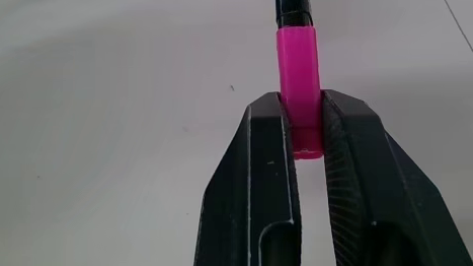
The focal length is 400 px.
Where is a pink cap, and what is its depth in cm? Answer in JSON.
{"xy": [297, 75], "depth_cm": 9.6}
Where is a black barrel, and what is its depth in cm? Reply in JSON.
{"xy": [293, 3], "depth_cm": 10.6}
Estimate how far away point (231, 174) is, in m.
0.068
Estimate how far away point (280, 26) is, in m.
0.104
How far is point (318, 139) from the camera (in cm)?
9.4
